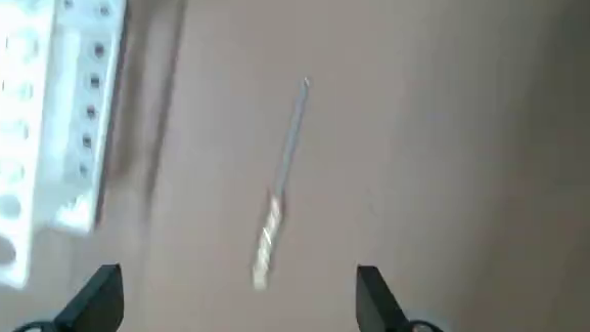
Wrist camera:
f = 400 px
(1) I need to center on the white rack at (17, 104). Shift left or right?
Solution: Looks like left.
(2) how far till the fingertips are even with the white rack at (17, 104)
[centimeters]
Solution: Still 11.3 centimeters.
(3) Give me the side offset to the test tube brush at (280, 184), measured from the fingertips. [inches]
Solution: Approximately 0.9 inches right.
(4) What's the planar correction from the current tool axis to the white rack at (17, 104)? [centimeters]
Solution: You'd move 15.6 centimeters left and 6.0 centimeters up.
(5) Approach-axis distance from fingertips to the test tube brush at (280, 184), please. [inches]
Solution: 7.6 inches.
